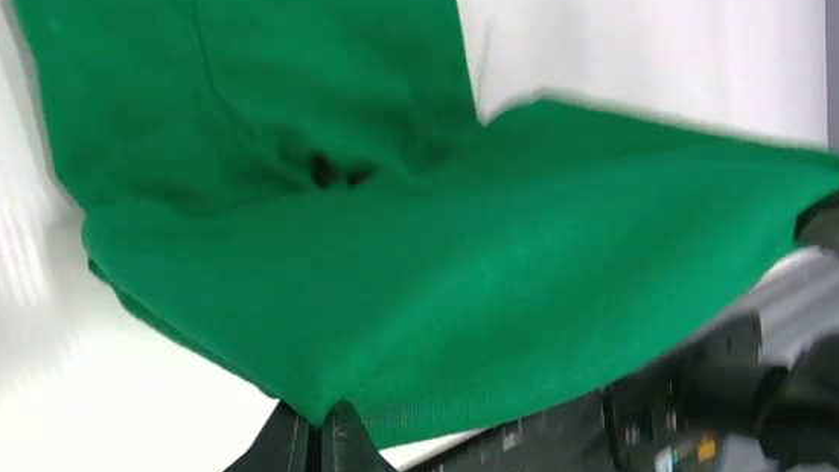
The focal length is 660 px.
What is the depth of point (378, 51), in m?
0.340
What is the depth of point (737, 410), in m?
0.467
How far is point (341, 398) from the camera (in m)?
0.141
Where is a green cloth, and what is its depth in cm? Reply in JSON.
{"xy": [442, 293], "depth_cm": 16.7}
